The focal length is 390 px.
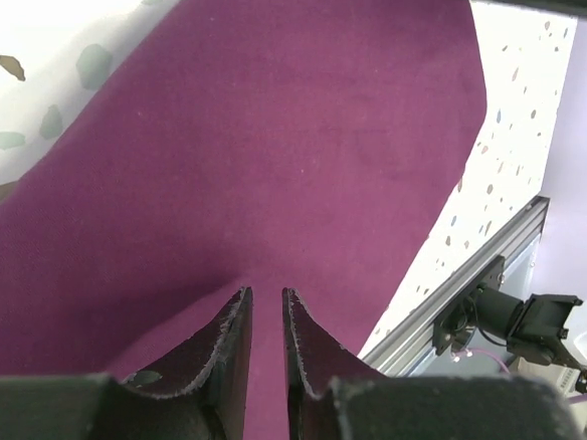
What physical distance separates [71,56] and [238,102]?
0.077 metres

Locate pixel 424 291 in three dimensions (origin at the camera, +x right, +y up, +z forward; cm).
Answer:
(16.0, -8.8, 47.7)

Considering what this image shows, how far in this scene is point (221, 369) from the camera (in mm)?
76

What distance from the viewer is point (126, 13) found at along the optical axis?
0.169m

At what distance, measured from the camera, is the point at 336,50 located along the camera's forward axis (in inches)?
6.64

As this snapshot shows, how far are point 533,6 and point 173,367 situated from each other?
0.603ft

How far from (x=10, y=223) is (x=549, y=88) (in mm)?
673

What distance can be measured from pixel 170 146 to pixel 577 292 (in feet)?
2.900

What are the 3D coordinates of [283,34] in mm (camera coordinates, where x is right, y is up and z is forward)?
(-4, 71, 151)

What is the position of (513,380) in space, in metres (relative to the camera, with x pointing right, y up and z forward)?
(0.019, -0.014, 0.034)

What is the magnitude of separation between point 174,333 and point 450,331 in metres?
0.495

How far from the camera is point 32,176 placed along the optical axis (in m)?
0.122

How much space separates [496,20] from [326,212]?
346 mm

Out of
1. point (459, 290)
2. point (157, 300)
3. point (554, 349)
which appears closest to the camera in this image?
point (157, 300)

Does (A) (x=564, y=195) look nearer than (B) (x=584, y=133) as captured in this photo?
No

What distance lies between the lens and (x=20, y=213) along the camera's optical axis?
11.8 cm

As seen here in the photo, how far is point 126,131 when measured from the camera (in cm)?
12.5

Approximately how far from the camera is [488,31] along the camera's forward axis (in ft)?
1.296

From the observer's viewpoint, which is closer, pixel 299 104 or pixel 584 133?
pixel 299 104

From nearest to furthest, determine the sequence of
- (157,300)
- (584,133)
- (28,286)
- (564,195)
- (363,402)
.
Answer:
(363,402), (28,286), (157,300), (584,133), (564,195)

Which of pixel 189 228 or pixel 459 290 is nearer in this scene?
pixel 189 228

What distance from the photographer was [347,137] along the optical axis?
18.7 centimetres

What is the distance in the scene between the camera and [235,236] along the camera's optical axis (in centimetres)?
16.1
